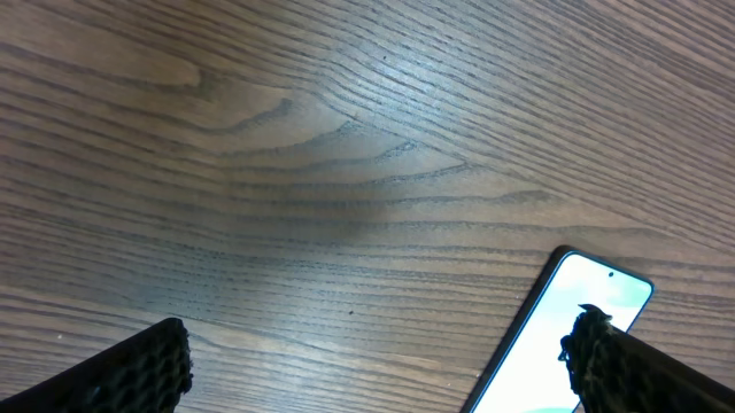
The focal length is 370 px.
In the wrist cam, what up/down offset separates the end effector's pointing axis from the phone?
Answer: Down by 13.9 cm
The phone, left or right of the fingertips, and how much?
Answer: Right by 10.1 cm
How far is the phone in front of your fingers, counting only the gripper's forward direction?
Answer: Approximately 9.5 cm
